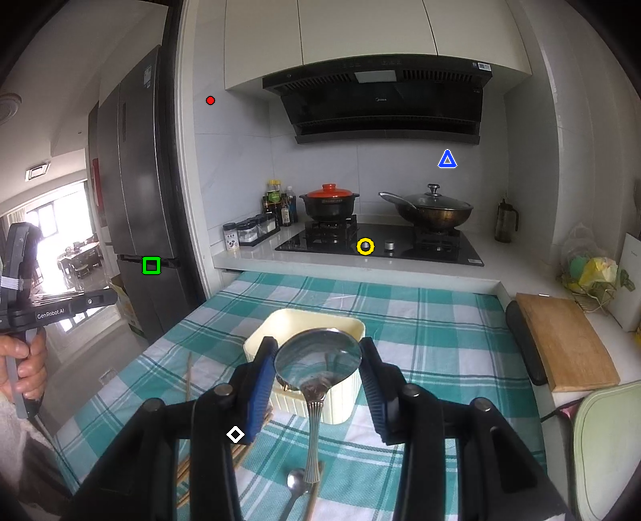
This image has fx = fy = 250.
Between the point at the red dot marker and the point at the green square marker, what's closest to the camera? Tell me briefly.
The closer one is the point at the red dot marker.

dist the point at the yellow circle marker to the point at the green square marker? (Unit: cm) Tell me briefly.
They're about 106.0 cm apart.

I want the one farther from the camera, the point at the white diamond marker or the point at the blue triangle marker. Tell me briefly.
The point at the blue triangle marker is the farther one.

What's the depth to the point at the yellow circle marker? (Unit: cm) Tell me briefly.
The camera is 83.9 cm from the point at the yellow circle marker.

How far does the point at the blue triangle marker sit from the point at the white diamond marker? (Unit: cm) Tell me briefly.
I get 126.4 cm.

